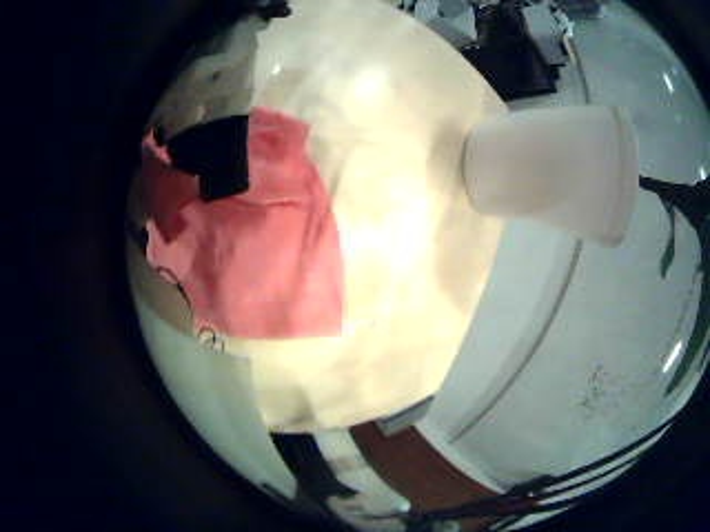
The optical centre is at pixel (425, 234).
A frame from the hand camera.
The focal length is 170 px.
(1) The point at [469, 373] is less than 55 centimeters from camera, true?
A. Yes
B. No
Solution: B
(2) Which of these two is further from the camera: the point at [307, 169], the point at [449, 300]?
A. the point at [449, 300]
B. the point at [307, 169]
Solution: A
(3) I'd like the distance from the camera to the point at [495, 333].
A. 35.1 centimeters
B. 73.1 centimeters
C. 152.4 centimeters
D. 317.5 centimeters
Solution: B
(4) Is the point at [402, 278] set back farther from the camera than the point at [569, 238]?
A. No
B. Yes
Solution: A
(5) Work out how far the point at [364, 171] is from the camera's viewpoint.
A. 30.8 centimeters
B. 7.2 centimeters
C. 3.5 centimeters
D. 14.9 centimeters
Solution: D
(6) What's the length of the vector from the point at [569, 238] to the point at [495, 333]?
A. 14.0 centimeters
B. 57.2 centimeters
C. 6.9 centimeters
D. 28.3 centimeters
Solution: B
